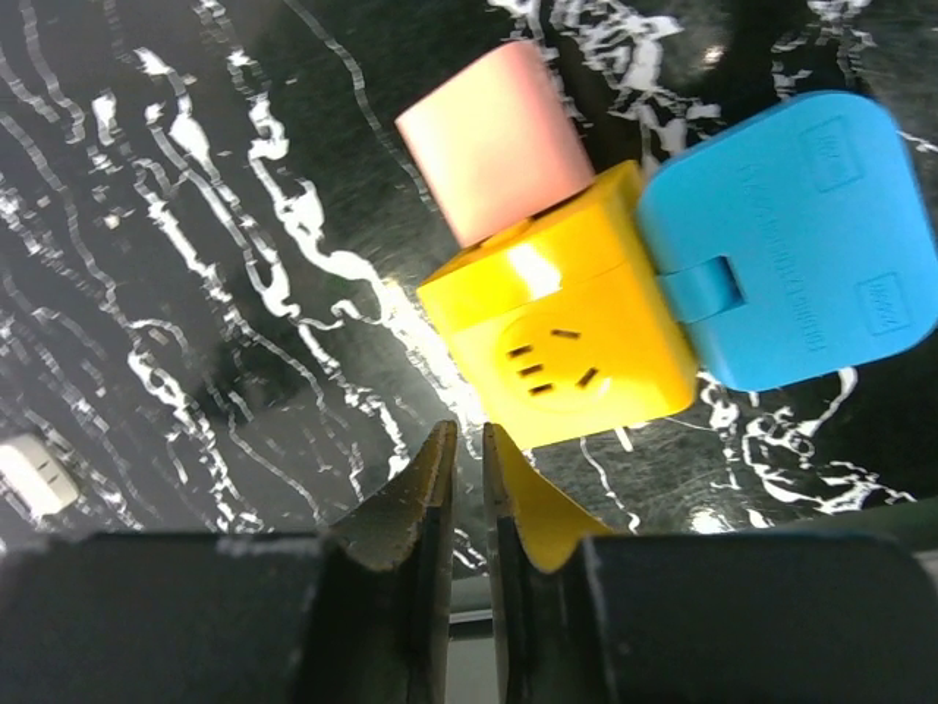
Give me the side offset to the yellow socket, measured from the fingertips. Reply in plain English. 2.6 centimeters right, more or less.
Checking alignment with the blue plug near (792,242): does the arm go left or right? Reply in plain English. Right for the blue plug near (792,242).
How far forward along the gripper's pointing direction does the blue plug near (792,242) sit relative to the gripper's fingertips? Reply in plain English. About 2.5 centimeters along the axis.
If the end effector travels 10 centimeters straight along where it's pointed, does it stop short of the pink plug near (491,140)? No.
Report the depth value at the yellow socket. Reply in plain English. Roughly 15.3 centimeters.
